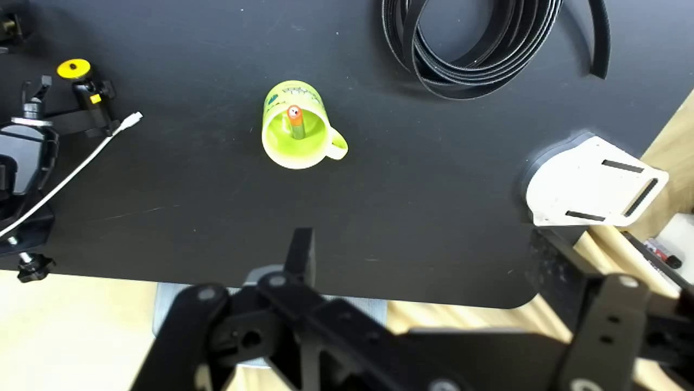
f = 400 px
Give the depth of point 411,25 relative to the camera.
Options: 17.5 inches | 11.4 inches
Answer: 17.5 inches
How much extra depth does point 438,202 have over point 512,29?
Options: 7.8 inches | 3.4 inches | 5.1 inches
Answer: 7.8 inches
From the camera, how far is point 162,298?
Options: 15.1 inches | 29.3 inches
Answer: 29.3 inches
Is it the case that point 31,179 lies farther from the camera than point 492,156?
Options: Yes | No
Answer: No
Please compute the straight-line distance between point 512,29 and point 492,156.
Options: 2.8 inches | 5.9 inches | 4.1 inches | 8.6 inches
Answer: 8.6 inches
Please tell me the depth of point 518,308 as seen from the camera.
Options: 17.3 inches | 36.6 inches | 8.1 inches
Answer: 36.6 inches
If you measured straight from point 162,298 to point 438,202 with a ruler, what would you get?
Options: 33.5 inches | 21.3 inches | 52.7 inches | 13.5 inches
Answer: 21.3 inches
